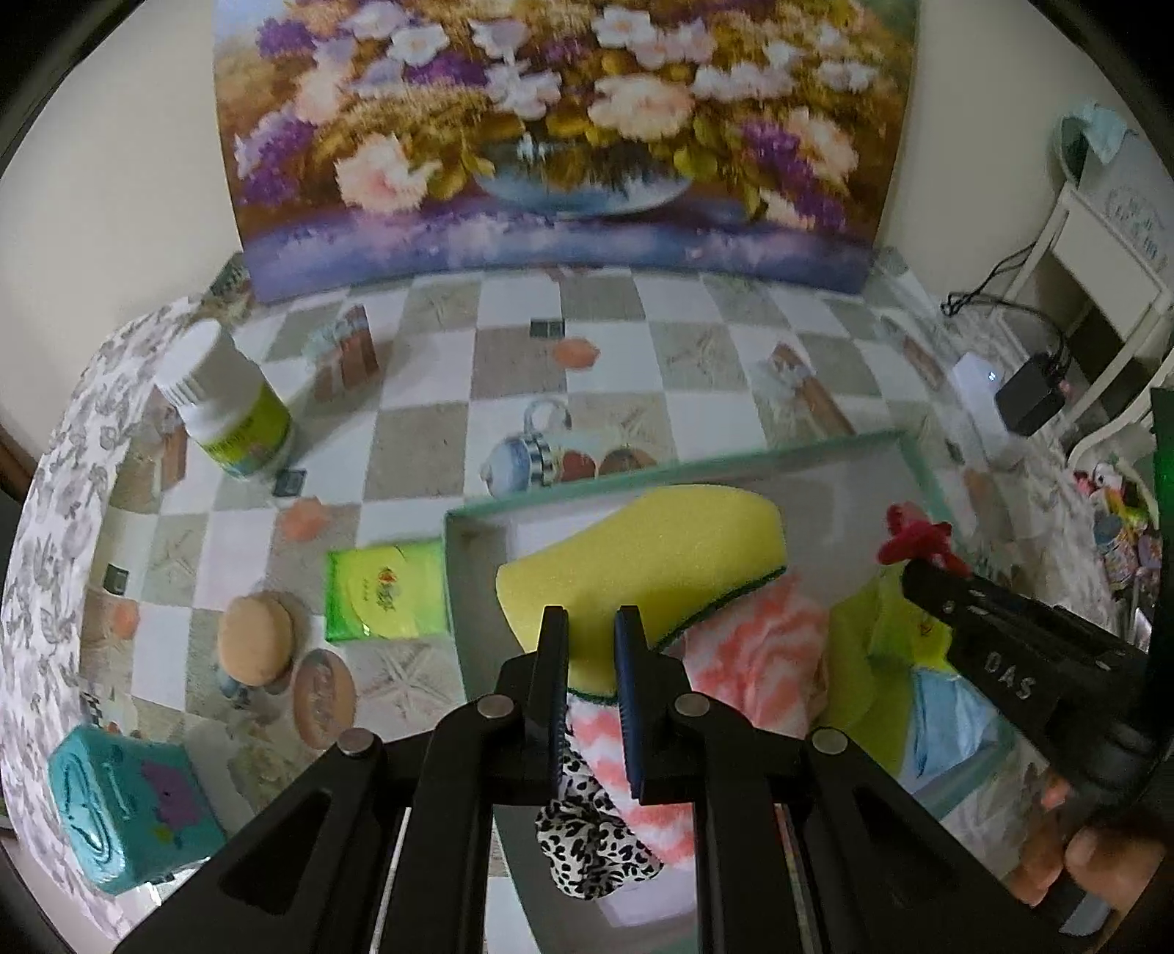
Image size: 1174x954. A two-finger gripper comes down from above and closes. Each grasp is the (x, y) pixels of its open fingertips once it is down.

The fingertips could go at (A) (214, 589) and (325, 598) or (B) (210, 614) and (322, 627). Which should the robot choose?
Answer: B

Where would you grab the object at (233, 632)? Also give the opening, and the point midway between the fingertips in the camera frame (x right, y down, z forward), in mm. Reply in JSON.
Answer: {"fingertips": [[247, 704], [273, 583]], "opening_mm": 72, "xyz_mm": [-178, 76, 191]}

